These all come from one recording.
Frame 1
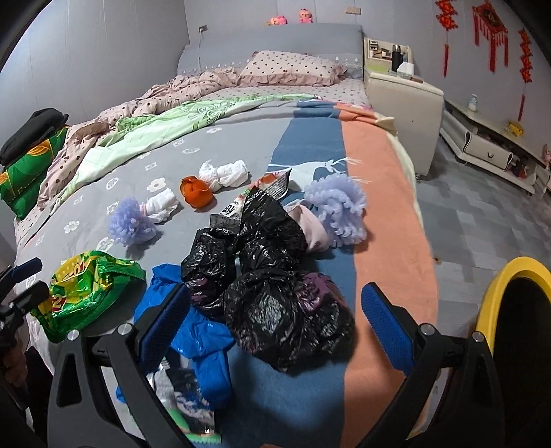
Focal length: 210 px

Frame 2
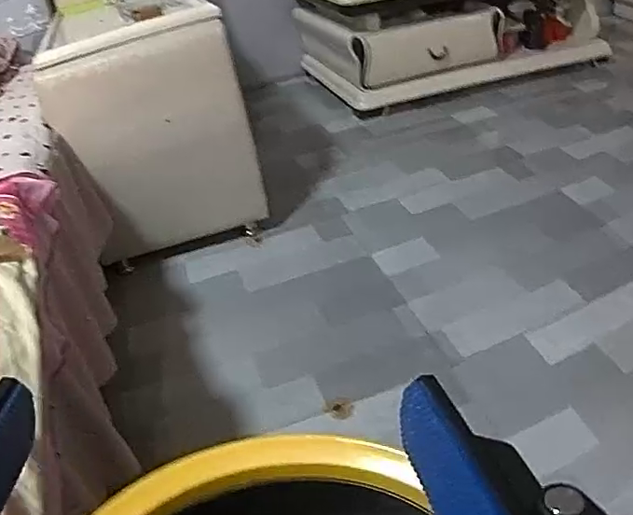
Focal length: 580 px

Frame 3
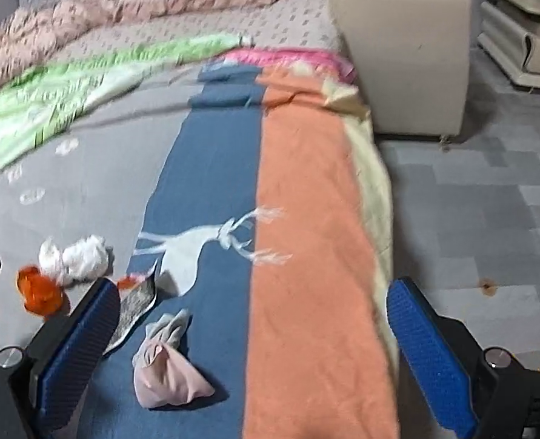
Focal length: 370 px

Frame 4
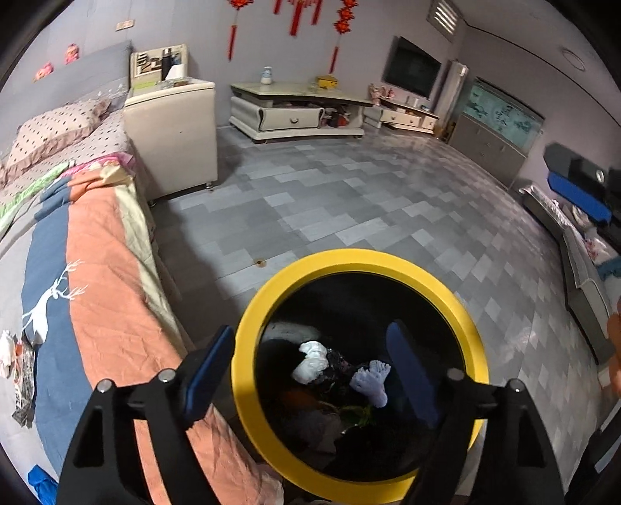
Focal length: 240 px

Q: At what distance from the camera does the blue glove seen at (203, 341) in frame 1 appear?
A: About 137 mm.
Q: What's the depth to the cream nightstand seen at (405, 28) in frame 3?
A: About 980 mm.
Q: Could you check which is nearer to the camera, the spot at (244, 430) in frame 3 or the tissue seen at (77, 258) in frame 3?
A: The spot at (244, 430) in frame 3.
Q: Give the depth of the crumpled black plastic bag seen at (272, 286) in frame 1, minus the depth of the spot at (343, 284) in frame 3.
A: -192 mm.
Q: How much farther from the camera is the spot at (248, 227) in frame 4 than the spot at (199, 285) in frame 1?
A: 915 mm.
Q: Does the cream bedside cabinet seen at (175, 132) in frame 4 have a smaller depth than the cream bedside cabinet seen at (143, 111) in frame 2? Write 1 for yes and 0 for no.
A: 1
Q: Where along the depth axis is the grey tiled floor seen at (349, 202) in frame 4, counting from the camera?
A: About 1369 mm.
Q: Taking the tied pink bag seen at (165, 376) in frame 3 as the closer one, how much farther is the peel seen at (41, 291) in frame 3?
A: About 91 mm.
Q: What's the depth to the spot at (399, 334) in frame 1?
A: About 65 mm.
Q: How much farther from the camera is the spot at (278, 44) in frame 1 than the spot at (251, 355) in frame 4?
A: 1223 mm.
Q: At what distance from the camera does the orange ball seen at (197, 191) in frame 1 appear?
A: About 286 mm.
